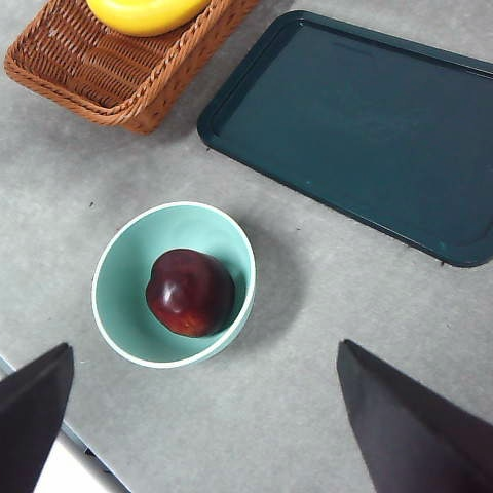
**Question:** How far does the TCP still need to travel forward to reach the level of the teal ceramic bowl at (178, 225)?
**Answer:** 23.9 centimetres more.

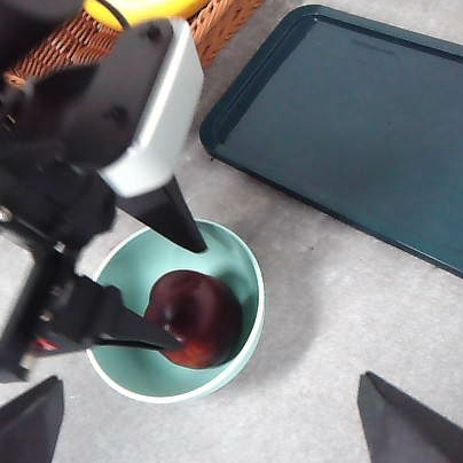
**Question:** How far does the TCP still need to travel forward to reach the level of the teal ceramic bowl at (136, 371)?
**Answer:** 18.5 centimetres more.

